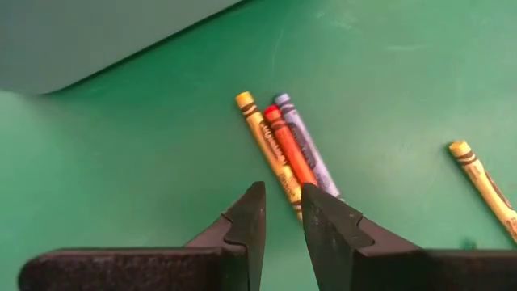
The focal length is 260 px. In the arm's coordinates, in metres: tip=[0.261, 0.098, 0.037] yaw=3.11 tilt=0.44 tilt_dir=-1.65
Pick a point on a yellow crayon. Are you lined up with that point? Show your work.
Yellow crayon: at (462, 152)
Spot straight below the gripper: (277, 188)
Offset right in the image: about 0.104 m
Offset up in the image: about 0.019 m
Image right, in the arm's axes = (cos(yaw), sin(yaw)) = (cos(3.11), sin(3.11)) = (-1.000, 0.032)
Image up, in the arm's axes = (-sin(yaw), cos(yaw)) = (-0.032, -1.000)
Move = offset right * image right + offset up * image up = 0.104 * (-1.000, 0.032) + 0.019 * (-0.032, -1.000) = (-0.105, -0.016) m
New position = tip + move = (0.261, 0.098) + (-0.105, -0.016) = (0.156, 0.082) m
Length of the move = sqrt((-0.105)^2 + (-0.016)^2) = 0.106 m
Lined up (within 0.02 m)? 0.106 >= 0.02, so no
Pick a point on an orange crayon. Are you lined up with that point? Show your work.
Orange crayon: at (283, 132)
Spot straight below the gripper: (277, 188)
Offset right in the image: about 0.003 m
Offset up in the image: about 0.030 m
Image right, in the arm's axes = (cos(yaw), sin(yaw)) = (cos(3.11), sin(3.11)) = (-1.000, 0.032)
Image up, in the arm's axes = (-sin(yaw), cos(yaw)) = (-0.032, -1.000)
Move = offset right * image right + offset up * image up = 0.003 * (-1.000, 0.032) + 0.030 * (-0.032, -1.000) = (-0.004, -0.030) m
New position = tip + move = (0.261, 0.098) + (-0.004, -0.030) = (0.257, 0.068) m
Length of the move = sqrt((-0.004)^2 + (-0.030)^2) = 0.030 m
Lined up (within 0.02 m)? 0.030 >= 0.02, so no
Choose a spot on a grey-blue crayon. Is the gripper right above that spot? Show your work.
Grey-blue crayon: at (283, 100)
Spot straight below the gripper: (277, 188)
Offset right in the image: about 0.003 m
Offset up in the image: about 0.049 m
Image right, in the arm's axes = (cos(yaw), sin(yaw)) = (cos(3.11), sin(3.11)) = (-1.000, 0.032)
Image up, in the arm's axes = (-sin(yaw), cos(yaw)) = (-0.032, -1.000)
Move = offset right * image right + offset up * image up = 0.003 * (-1.000, 0.032) + 0.049 * (-0.032, -1.000) = (-0.005, -0.049) m
New position = tip + move = (0.261, 0.098) + (-0.005, -0.049) = (0.256, 0.049) m
Length of the move = sqrt((-0.005)^2 + (-0.049)^2) = 0.049 m
Lined up (within 0.02 m)? 0.049 >= 0.02, so no
